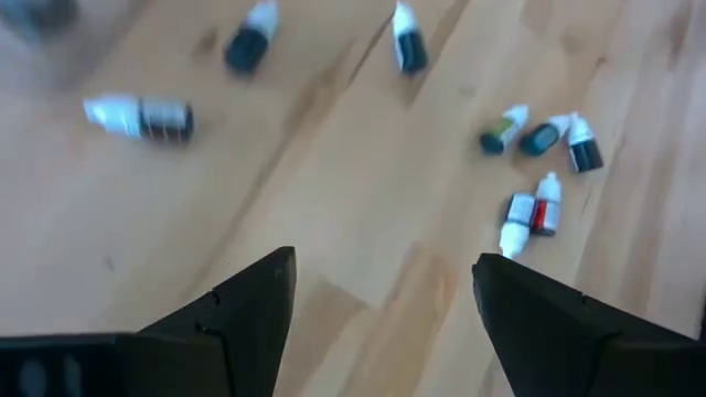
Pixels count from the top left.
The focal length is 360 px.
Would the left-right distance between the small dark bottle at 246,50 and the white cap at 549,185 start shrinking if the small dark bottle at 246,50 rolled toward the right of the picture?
Yes.

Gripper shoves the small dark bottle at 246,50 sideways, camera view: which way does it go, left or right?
Left.

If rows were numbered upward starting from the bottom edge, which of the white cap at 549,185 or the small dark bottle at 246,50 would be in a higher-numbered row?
The small dark bottle.

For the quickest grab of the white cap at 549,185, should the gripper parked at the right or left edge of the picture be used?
Right.

